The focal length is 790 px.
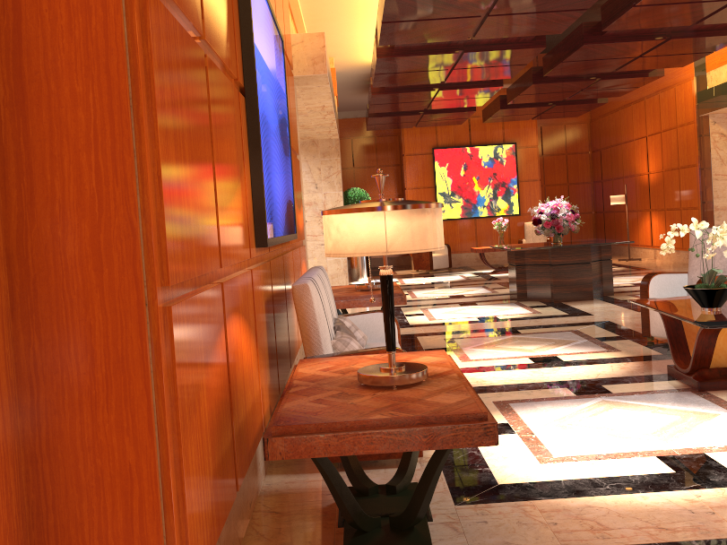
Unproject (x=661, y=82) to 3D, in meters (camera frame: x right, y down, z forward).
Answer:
(6.08, -3.89, 16.18)

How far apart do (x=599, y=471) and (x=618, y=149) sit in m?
16.5

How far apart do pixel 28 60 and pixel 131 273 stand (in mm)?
566

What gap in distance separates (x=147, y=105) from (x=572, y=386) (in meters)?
4.19

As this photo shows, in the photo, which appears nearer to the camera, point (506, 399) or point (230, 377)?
point (230, 377)

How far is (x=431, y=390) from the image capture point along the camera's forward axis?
2.84 meters

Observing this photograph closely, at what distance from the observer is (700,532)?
2.95 metres

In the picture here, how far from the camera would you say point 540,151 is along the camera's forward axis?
829 inches

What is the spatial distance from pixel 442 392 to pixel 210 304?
2.86 feet

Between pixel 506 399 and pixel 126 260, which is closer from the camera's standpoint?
pixel 126 260

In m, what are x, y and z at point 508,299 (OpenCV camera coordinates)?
(2.03, 0.38, 11.15)

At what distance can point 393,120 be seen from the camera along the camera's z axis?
53.8 feet

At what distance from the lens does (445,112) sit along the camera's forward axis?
15.8 meters

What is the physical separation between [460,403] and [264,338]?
60.1 inches

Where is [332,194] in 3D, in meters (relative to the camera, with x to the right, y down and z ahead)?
(-0.56, -1.40, 14.19)

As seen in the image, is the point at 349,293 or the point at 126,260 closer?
the point at 126,260

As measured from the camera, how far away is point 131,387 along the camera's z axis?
6.35ft

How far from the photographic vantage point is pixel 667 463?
374 centimetres

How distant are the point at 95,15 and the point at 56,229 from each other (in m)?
0.52

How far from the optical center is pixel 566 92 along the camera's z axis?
14.1 m

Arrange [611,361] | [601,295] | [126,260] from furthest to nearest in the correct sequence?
[601,295], [611,361], [126,260]

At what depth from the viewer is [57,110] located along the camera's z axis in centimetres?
189

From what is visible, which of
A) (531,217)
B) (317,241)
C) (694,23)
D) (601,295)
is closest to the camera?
(694,23)
